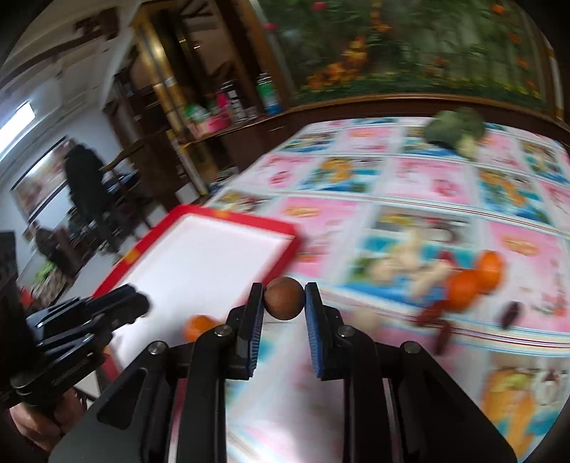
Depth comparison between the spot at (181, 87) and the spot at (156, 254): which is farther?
The spot at (181, 87), I'd say.
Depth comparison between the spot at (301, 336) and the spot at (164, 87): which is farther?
The spot at (164, 87), I'd say.
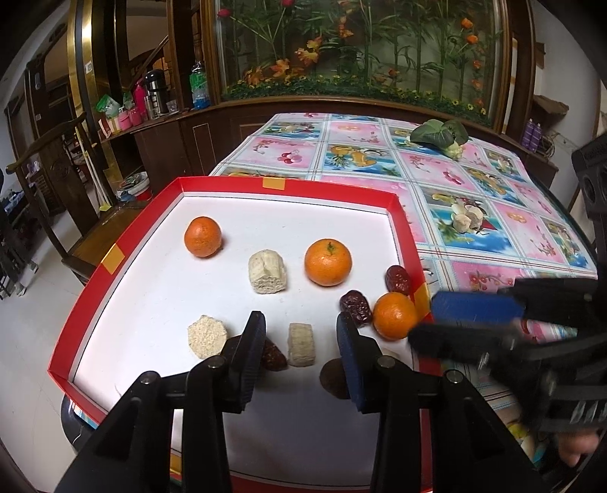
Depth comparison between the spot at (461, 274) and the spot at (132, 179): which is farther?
The spot at (132, 179), I'd say.
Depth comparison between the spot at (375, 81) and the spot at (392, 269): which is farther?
The spot at (375, 81), I'd say.
